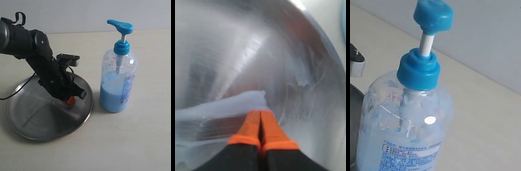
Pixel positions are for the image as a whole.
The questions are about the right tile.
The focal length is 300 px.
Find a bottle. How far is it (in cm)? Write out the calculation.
Location: (401, 149)
Edges: (364, 98), (448, 127)
Size in pixels = √((448 - 364)² + (127 - 98)²) = 89 px
Physical size ≈ 8.1 cm
Depth = focal length · physical size / size in pixels = 300 · 8.1 / 89 = 27.3 cm
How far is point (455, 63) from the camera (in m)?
0.69
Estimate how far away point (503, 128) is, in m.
0.56
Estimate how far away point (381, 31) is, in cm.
71.0
